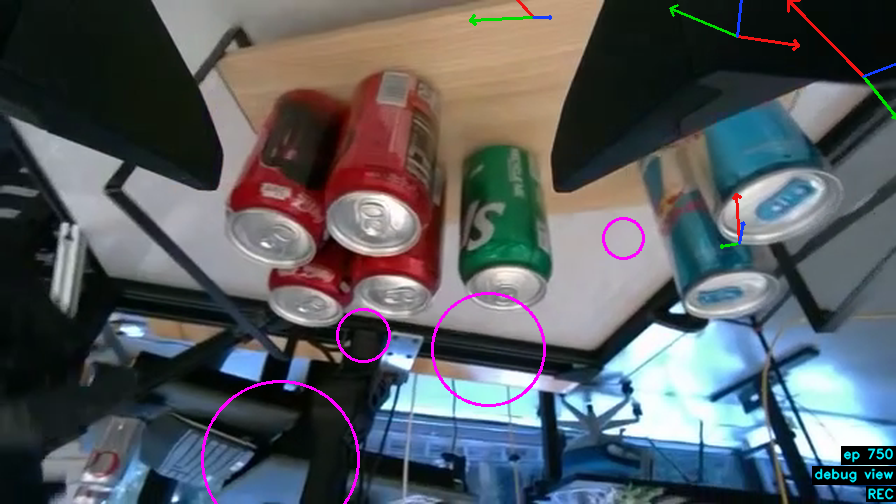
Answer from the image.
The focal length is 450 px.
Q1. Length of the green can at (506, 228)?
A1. ~4.8 inches

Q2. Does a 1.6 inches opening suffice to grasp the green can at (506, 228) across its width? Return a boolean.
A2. false

